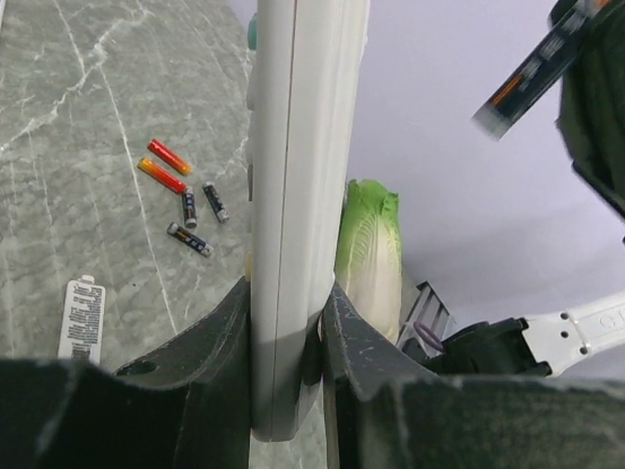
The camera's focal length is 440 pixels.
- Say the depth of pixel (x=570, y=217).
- Roughly 66.0cm from the viewpoint.
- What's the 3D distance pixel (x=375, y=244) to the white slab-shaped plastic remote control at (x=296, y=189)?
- That's roughly 43.3cm.
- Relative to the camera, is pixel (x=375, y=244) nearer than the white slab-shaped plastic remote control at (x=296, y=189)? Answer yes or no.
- no
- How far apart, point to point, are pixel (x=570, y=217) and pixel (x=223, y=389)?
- roughly 70.6cm
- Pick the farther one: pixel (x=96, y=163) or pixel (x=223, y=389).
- Pixel (x=96, y=163), I'd say.
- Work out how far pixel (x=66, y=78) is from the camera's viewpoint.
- Looks like 36.7cm.
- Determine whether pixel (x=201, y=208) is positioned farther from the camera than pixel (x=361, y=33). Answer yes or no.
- yes
